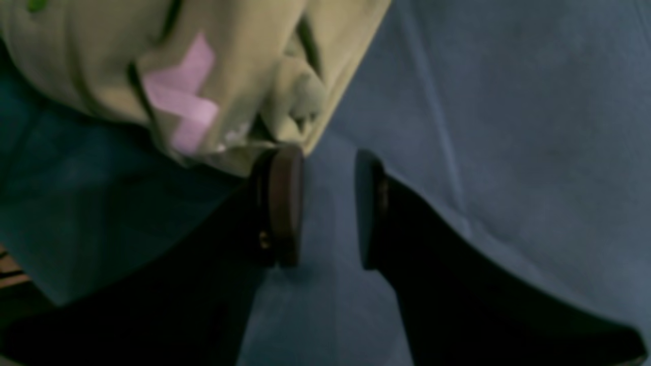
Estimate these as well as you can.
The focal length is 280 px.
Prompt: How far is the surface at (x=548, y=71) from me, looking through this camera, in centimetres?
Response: about 13.2 cm

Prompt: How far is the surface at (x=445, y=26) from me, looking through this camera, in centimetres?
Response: about 13.7 cm

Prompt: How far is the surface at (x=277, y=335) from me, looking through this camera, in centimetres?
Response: about 13.5 cm

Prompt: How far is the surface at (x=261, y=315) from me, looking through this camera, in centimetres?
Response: about 13.6 cm

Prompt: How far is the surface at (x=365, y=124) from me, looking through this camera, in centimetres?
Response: about 13.6 cm

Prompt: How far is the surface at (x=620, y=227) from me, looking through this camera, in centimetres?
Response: about 12.5 cm

